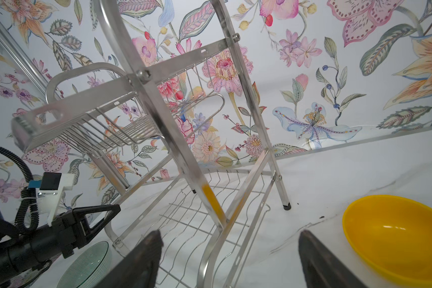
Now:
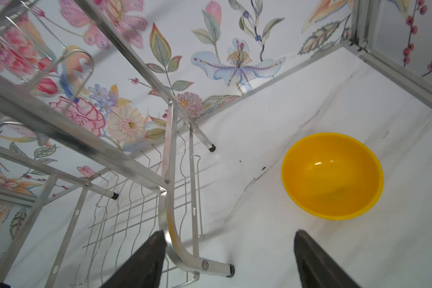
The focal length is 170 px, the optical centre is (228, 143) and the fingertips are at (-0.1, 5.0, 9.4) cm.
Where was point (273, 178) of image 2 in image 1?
[331, 228]
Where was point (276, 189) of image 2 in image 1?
[333, 240]
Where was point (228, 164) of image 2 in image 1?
[285, 203]
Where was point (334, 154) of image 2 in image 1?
[409, 222]
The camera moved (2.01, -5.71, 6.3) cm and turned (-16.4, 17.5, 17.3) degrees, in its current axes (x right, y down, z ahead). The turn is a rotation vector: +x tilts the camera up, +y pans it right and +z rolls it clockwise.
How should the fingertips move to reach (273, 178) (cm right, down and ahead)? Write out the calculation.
Same point in image 1: (331, 228)
Lens distortion: small, but non-square pixels can throw off triangulation
Depth by eye ≈ 30.5 cm
Right of the camera ≈ 8.2 cm
Down from the camera ≈ 5.8 cm
From the fingertips = (right, down, depth) - fingertips = (8.2, 5.8, 30.5) - (-0.1, 5.0, 9.4) = (8.3, 0.8, 21.1) cm
Would closing now pinch that exact spot? no
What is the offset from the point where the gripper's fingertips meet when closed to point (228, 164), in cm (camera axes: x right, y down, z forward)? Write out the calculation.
Same point in image 1: (285, 203)
Lens distortion: small, but non-square pixels can throw off triangulation
Depth by eye ≈ 36.4 cm
Right of the camera ≈ 0.0 cm
Down from the camera ≈ 4.2 cm
From the fingertips = (right, down, depth) - fingertips = (0.0, 4.2, 36.4) - (-0.1, 5.0, 9.4) = (0.1, -0.8, 27.0) cm
Would closing now pinch that exact spot? no
